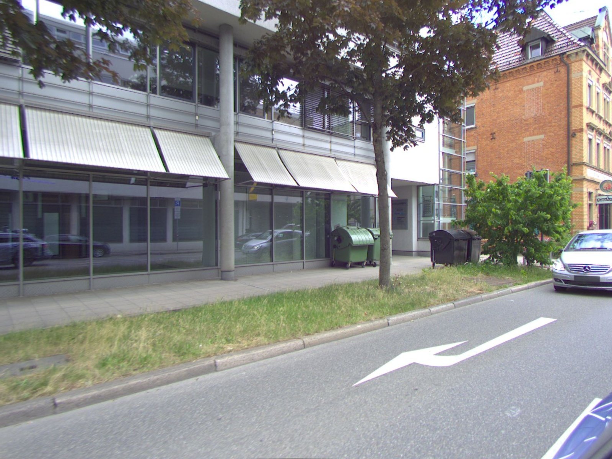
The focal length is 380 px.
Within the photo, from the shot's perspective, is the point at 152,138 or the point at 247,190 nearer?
the point at 152,138

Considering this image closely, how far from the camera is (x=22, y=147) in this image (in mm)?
8017

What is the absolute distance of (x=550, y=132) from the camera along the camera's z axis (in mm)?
23163

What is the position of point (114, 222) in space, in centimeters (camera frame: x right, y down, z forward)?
(-866, -28, 1696)

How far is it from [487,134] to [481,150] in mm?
1063

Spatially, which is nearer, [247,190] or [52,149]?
[52,149]

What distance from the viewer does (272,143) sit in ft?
40.3

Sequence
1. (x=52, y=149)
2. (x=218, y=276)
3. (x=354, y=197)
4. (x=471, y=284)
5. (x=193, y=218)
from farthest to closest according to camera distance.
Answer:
1. (x=354, y=197)
2. (x=193, y=218)
3. (x=218, y=276)
4. (x=471, y=284)
5. (x=52, y=149)

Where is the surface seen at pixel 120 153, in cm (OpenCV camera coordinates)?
(-421, -166, 847)

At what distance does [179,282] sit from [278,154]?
5.19 m

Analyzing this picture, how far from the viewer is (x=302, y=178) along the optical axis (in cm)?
1188

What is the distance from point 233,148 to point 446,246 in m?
8.28

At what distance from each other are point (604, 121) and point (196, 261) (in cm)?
2655

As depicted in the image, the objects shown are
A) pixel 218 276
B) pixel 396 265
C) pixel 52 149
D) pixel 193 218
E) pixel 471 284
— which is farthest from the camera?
pixel 396 265

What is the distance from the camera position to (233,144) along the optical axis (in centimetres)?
1074

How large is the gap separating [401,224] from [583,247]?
1044 centimetres

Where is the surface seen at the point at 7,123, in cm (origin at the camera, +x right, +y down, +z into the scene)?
(-595, -203, 738)

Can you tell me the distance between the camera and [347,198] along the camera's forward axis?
1833 centimetres

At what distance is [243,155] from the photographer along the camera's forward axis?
1107 cm

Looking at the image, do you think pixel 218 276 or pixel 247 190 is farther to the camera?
pixel 247 190

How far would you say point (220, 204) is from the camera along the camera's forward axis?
35.7ft

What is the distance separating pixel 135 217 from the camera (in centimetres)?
1677

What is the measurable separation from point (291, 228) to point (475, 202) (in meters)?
6.93
